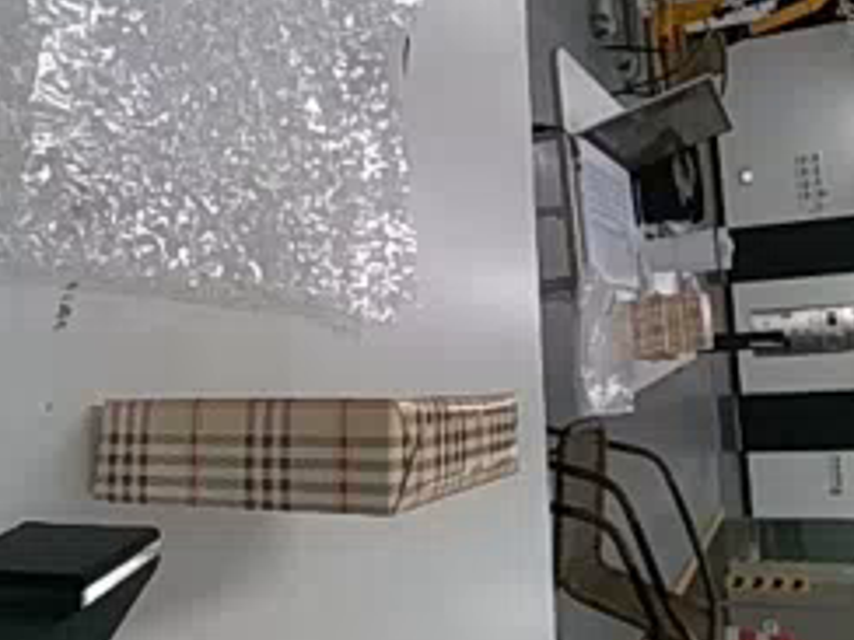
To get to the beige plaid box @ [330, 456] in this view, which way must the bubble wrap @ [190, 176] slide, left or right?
right
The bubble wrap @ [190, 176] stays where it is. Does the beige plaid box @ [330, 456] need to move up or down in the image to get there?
up
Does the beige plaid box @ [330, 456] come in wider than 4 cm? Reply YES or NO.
NO
